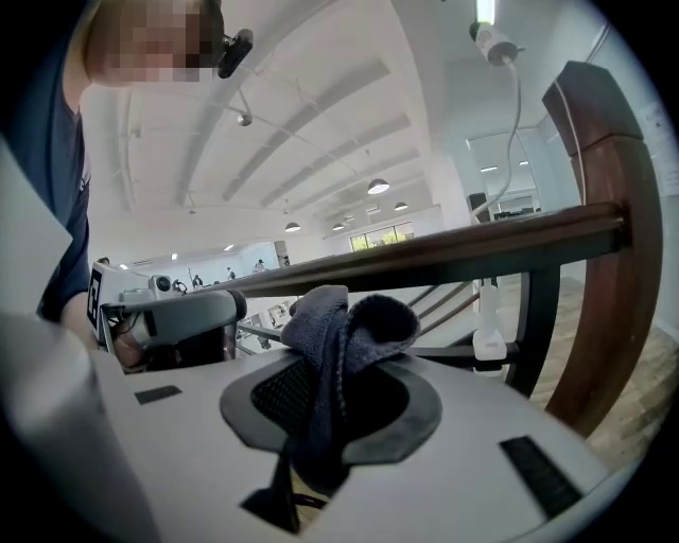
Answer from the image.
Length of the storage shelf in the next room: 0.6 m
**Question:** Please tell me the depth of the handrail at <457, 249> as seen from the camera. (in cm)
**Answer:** Maybe 19 centimeters.

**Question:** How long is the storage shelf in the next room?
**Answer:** 0.6 m

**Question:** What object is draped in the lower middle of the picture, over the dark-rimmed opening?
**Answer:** a cloth

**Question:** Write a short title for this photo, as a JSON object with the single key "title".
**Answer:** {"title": "Wrist Camera View Beside a Wooden Railing"}

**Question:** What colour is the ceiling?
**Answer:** white

